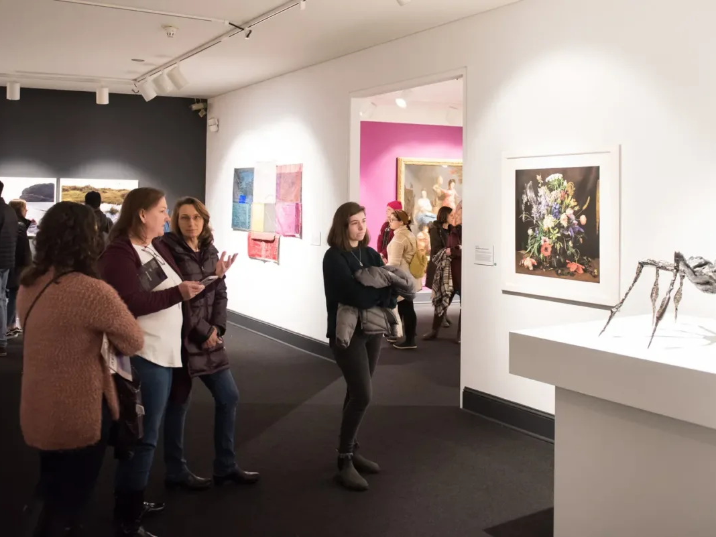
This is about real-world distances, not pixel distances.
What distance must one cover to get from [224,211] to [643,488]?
7822 mm

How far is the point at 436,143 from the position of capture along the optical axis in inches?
419

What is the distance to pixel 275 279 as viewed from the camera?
8231 mm

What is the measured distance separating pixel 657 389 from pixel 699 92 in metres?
1.99

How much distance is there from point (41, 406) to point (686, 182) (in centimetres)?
330

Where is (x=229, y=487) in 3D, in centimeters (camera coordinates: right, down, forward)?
(-69, 117, 369)

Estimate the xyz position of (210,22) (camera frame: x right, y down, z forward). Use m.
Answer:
(-1.22, -2.03, 5.71)

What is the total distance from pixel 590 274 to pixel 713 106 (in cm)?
119

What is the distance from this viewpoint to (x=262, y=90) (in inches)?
332

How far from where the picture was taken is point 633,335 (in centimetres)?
294

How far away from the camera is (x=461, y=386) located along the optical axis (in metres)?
5.31

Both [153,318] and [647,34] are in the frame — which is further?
[647,34]

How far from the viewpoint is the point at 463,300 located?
17.4 ft

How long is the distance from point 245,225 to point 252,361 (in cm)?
251

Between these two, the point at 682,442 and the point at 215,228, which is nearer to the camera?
the point at 682,442

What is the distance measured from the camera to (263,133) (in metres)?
8.39

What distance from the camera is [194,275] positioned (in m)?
3.38

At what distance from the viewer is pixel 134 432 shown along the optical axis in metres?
2.55

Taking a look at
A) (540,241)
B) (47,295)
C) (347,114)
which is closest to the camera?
(47,295)

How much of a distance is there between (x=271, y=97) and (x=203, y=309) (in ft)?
17.4

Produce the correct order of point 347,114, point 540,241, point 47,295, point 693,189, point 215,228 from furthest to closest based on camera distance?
point 215,228 > point 347,114 > point 540,241 > point 693,189 > point 47,295

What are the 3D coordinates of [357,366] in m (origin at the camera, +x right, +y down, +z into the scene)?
(0.00, 0.50, 3.52)

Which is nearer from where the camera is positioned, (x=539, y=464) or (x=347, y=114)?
(x=539, y=464)
